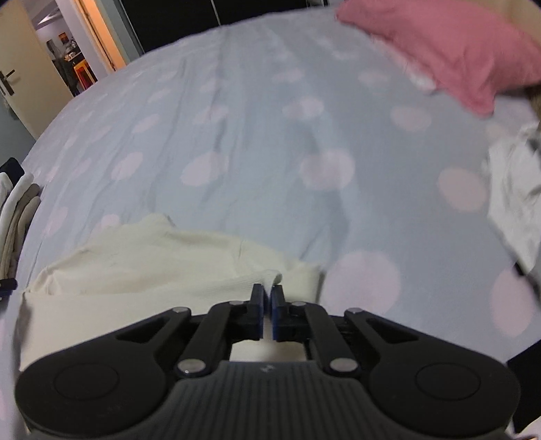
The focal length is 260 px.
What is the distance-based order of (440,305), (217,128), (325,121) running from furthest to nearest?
(217,128) → (325,121) → (440,305)

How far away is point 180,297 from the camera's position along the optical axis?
244 mm

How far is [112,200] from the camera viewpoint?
0.36 metres

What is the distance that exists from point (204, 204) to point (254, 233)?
0.08 meters

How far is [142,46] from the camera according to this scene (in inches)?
66.15

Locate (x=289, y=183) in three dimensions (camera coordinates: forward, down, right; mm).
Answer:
(304, -43, 22)

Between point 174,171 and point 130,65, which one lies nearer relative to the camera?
point 174,171

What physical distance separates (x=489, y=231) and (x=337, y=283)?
0.19 meters

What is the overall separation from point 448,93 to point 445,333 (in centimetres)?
44.2

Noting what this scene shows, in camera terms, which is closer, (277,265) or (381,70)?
(277,265)

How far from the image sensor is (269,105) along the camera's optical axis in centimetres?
42.0

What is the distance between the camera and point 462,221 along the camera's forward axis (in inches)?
9.01

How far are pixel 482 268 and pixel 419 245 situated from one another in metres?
0.08

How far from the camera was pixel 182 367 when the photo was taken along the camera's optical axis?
5.4 cm

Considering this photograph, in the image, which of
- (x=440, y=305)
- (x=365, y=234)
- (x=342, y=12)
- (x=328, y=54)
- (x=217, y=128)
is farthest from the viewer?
(x=342, y=12)

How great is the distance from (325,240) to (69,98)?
2926 millimetres

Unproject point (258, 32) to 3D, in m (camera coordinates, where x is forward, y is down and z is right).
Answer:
(0.779, -0.698, -0.042)

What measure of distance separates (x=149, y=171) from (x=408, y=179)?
0.38 meters

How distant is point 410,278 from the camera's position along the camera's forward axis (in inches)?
8.29

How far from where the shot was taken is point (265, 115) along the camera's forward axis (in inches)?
15.90

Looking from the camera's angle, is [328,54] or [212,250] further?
[328,54]

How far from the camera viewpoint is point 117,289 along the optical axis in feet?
0.86

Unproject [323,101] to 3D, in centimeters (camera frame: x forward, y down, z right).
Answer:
(40.0, -20.1, 9.0)
